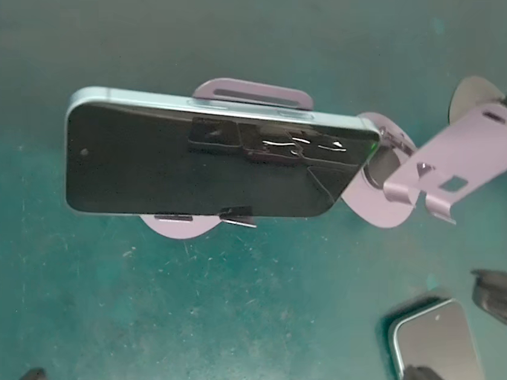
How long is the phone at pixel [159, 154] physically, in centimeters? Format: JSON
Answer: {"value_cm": 14.4}
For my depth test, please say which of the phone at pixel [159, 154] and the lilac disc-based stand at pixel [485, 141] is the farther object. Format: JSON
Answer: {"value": "lilac disc-based stand"}
